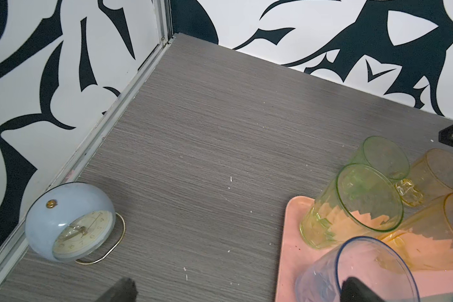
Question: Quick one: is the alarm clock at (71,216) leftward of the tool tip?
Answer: Yes.

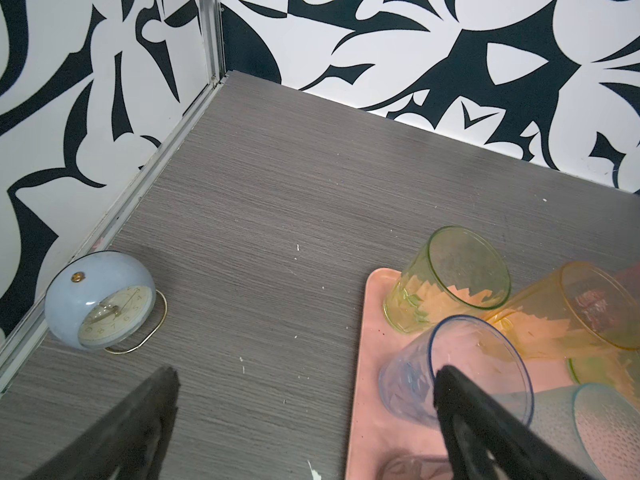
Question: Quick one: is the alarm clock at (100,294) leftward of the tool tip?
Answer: Yes.

